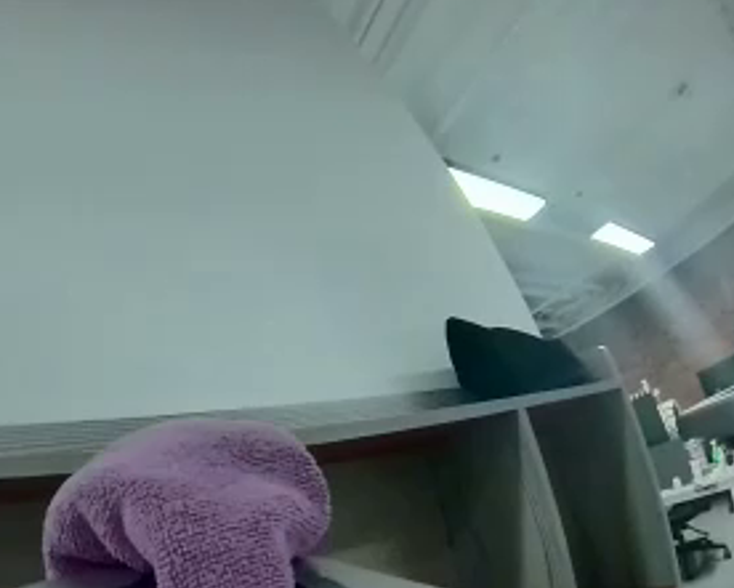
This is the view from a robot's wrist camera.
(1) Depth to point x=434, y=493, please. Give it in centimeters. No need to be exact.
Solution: 43
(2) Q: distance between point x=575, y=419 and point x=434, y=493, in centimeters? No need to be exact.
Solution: 27
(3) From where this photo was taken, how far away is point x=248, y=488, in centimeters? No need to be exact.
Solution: 8
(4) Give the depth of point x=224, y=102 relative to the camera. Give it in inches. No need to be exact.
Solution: 27
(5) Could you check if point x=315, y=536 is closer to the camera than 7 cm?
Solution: no
